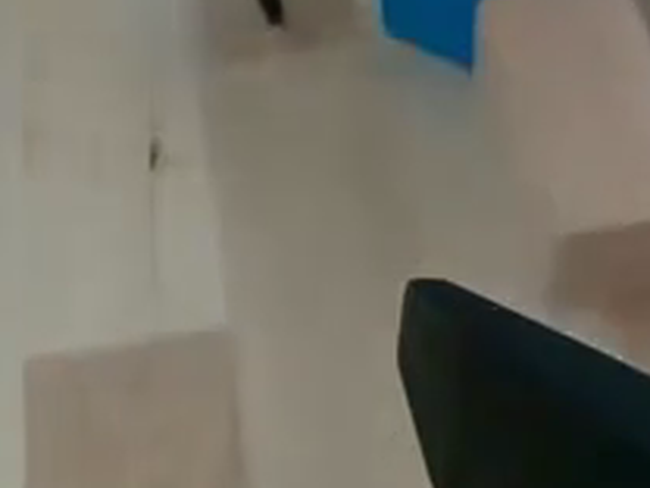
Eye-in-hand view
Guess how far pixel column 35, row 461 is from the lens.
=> About 20.8 centimetres.
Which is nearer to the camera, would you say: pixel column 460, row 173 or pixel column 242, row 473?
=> pixel column 242, row 473
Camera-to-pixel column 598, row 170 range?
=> 20.2 centimetres from the camera.
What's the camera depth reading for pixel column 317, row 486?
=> Depth: 20.3 centimetres.
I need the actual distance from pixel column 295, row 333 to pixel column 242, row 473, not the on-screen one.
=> roughly 3.2 centimetres
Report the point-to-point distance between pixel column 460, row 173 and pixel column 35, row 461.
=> I'd say 11.3 centimetres.
